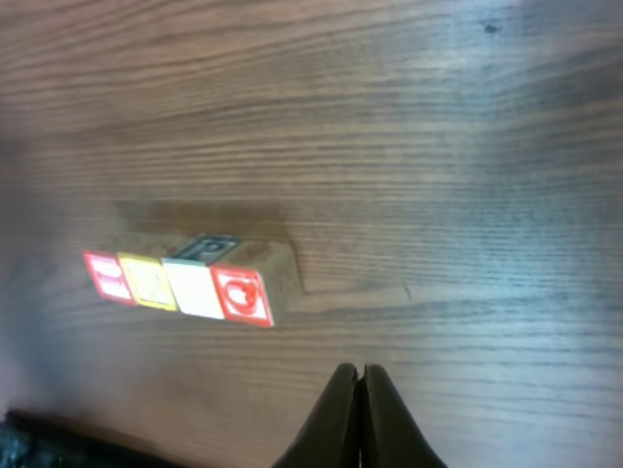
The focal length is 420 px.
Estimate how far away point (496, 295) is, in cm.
18.1
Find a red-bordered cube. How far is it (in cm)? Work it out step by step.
Position in the image: (100, 261)
Edges: (98, 251), (117, 301)
Size in the image = √((117 − 98)² + (301 − 251)²) = 53 px
Actual size ≈ 3.1 cm
Depth = focal length × actual size / size in the image = 420 × 3.1 / 53 = 24.6 cm
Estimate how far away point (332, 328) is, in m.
0.227
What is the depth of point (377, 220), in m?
0.186
